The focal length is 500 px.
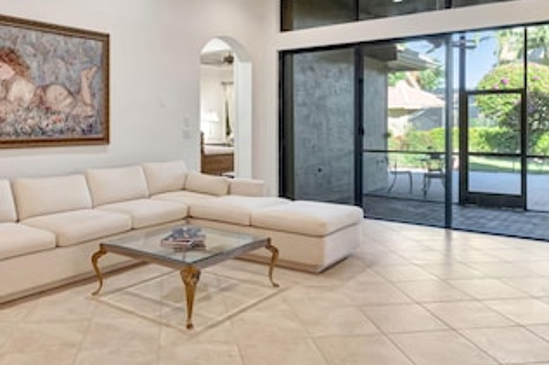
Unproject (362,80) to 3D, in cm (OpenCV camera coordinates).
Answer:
(111, -135, 646)

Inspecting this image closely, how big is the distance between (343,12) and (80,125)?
376cm

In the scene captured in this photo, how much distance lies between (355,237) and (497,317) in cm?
141

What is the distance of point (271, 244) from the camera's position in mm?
3958

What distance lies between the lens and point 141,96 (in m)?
5.24

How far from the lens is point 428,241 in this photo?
541 centimetres

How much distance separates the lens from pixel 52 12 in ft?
13.8

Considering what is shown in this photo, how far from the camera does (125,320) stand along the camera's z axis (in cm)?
318

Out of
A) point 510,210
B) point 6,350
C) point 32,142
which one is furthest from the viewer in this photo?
point 510,210

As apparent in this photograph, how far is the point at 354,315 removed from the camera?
11.1ft

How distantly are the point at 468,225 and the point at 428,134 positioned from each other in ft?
3.71

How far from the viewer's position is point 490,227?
599cm

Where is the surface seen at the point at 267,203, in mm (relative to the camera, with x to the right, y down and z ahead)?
(-89, 172, 4771)

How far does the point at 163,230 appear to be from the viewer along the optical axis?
3967 millimetres

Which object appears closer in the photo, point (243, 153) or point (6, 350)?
point (6, 350)

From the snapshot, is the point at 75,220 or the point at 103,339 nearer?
the point at 103,339

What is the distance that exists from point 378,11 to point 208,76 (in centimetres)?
651

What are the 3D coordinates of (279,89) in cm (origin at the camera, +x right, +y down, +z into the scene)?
(5, -137, 712)

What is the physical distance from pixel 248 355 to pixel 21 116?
111 inches

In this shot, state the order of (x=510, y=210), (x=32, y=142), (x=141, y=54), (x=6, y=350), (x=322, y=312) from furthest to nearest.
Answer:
(x=510, y=210)
(x=141, y=54)
(x=32, y=142)
(x=322, y=312)
(x=6, y=350)

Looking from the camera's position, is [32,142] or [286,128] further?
[286,128]

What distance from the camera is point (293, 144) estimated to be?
23.8 ft

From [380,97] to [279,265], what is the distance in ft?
10.0
